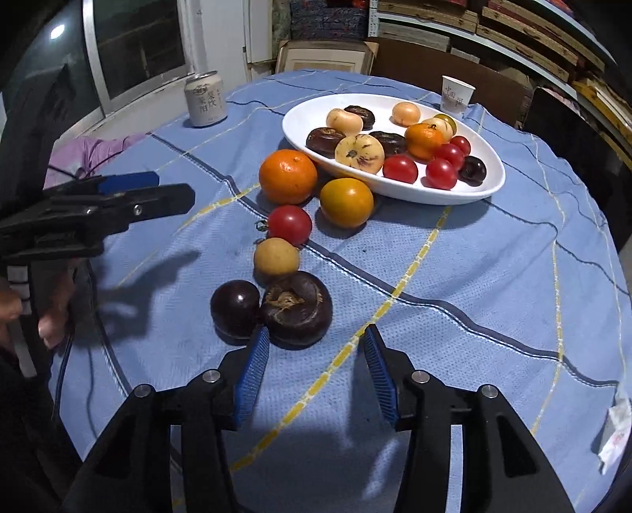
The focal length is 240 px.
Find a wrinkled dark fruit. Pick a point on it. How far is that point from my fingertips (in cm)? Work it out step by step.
Where the fingertips would meet: at (319, 336), depth ≈ 12.9 cm
Wrinkled dark fruit: at (297, 309), depth ≈ 12.1 cm
Ahead = object depth − fingertip depth = 12.1 − 12.9 = -0.8 cm
Right of the fingertips ≈ -1.1 cm
Down from the fingertips ≈ -1.6 cm
Distance = √(ahead² + right² + down²) = √((-0.8)² + (-1.1)² + (-1.6)²) = 2.1 cm
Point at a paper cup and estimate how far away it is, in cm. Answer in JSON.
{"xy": [455, 91], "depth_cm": 32.9}
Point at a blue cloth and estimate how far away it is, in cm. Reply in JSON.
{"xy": [516, 298], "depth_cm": 14.5}
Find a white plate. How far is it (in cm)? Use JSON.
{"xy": [308, 115], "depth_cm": 26.1}
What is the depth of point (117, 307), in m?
0.138
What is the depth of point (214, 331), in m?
0.134
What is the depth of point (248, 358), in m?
0.090
